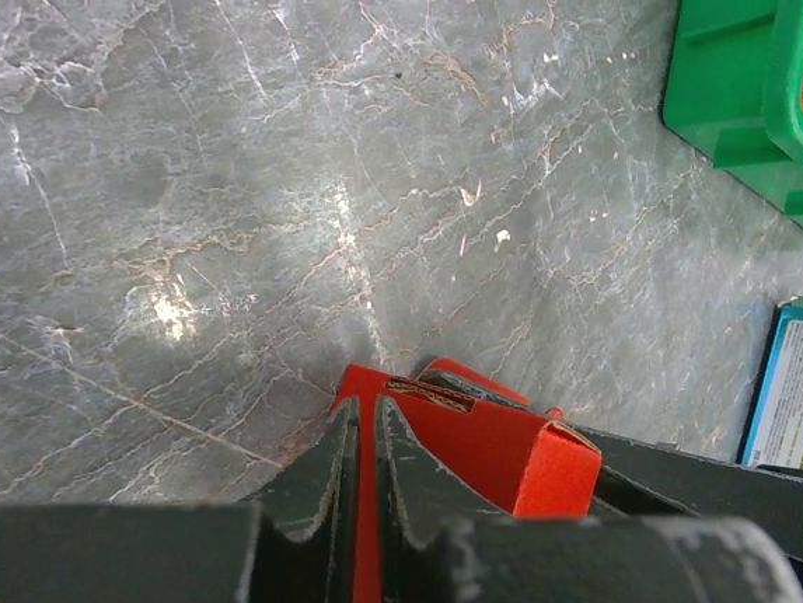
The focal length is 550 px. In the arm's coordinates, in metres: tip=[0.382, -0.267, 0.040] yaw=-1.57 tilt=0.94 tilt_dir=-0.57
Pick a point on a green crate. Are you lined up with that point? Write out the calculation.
Green crate: at (739, 49)
Spot straight below the gripper: (307, 390)
Error right in the picture ~ 0.203 m
Error up in the picture ~ 0.136 m
Picture right, in the arm's axes = (cos(yaw), sin(yaw)) = (cos(-1.57), sin(-1.57)) = (0.001, -1.000)
Picture up, in the arm's axes = (-sin(yaw), cos(yaw)) = (1.000, 0.001)
Move = error right * picture right + error up * picture up = 0.203 * (0.001, -1.000) + 0.136 * (1.000, 0.001) = (0.136, -0.203) m
New position = tip + move = (0.382, -0.267) + (0.136, -0.203) = (0.518, -0.470) m
Distance to move = sqrt(0.136**2 + (-0.203)**2) = 0.244 m
Lined up (within 0.02 m)? 0.244 >= 0.02, so no
